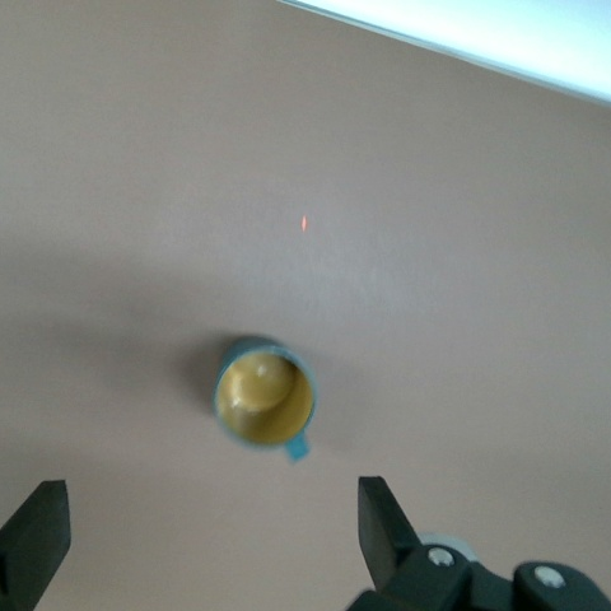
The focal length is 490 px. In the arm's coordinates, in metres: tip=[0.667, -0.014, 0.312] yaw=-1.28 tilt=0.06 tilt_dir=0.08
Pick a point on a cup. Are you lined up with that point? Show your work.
Cup: at (265, 399)
Spot straight below the gripper: (227, 354)
Gap right in the image ≈ 0.035 m
Gap up in the image ≈ -0.047 m
Image right, in the arm's axes = (cos(yaw), sin(yaw)) = (cos(-1.28), sin(-1.28)) = (0.287, -0.958)
Image up, in the arm's axes = (-sin(yaw), cos(yaw)) = (0.958, 0.287)
Move = gap right × image right + gap up × image up = 0.035 × (0.287, -0.958) + (-0.047) × (0.958, 0.287) = (-0.035, -0.047) m
Target = tip + move = (0.667, -0.014) + (-0.035, -0.047) = (0.632, -0.061) m
Length of the move = √((-0.035)² + (-0.047)²) = 0.059 m
Lined up (within 0.02 m)? 0.059 ≥ 0.02, so no
